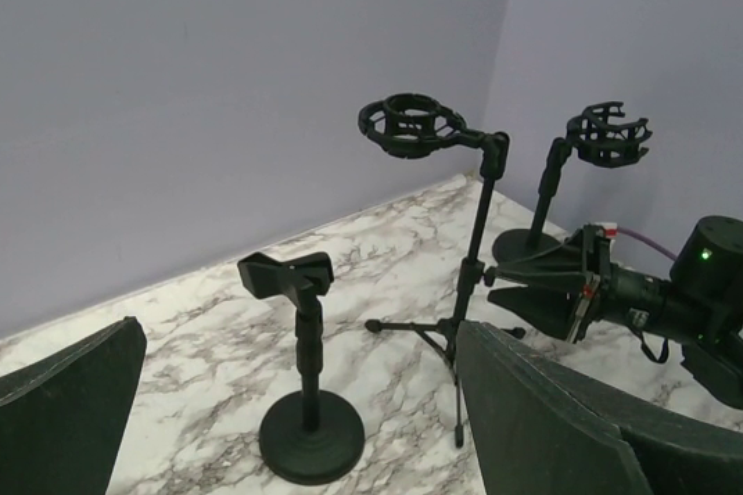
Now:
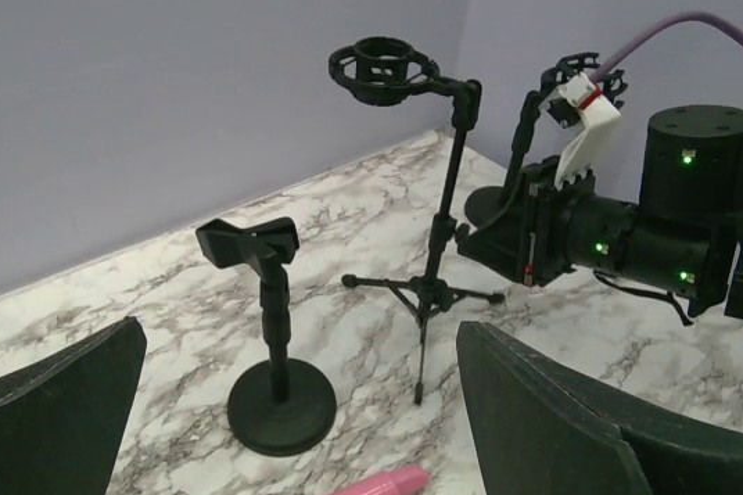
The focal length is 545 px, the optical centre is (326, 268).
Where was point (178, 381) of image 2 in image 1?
[212, 409]
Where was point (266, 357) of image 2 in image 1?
[298, 387]
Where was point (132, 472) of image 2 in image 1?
[166, 494]
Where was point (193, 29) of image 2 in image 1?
[237, 79]
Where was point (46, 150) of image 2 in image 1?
[98, 187]
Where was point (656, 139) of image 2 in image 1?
moved
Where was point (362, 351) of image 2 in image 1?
[390, 385]
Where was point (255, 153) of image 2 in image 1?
[290, 193]
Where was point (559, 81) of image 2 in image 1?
[584, 128]
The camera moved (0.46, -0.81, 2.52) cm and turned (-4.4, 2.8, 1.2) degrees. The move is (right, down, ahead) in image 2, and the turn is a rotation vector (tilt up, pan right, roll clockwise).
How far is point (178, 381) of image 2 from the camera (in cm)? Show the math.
Match in image 1: (212, 409)
Lens distortion: small
With the camera's turn undone = (212, 409) rotated by (4.4, -2.8, -1.2) degrees = (189, 369)
Parallax in y = 369 - 381 = -12 px
Pixels from centre = 369 - 268 = 101 px
Depth = (focal length * move down - pixels from centre * move ahead) / parallax = (545 * (-0.81) - 101 * 2.52) / (-12) = (-441.45 - 254.52) / (-12) = -695.97 / (-12) = 58.0 cm
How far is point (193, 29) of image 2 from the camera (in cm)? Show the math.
Match in image 1: (237, 79)
Lens distortion: small
With the camera's turn undone = (237, 79) rotated by (4.4, -2.8, -1.2) degrees = (202, 31)
Parallax in x = 202 - 193 = 9 px, too small to triangulate
Depth: about 62.9 cm
